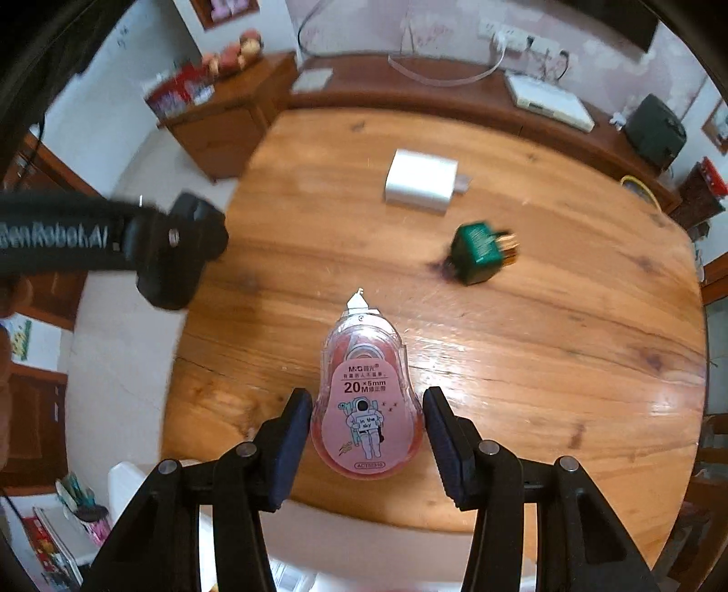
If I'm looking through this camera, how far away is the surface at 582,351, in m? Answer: 0.188 meters from the camera.
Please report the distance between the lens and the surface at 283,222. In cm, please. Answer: Maybe 23.6 centimeters.
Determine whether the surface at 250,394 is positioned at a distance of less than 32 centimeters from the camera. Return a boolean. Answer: true
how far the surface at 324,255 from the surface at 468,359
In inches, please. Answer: Best guess: 5.5 inches.
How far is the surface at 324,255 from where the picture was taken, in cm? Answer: Maybe 22.5 centimeters.
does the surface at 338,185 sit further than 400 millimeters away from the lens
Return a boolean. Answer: false
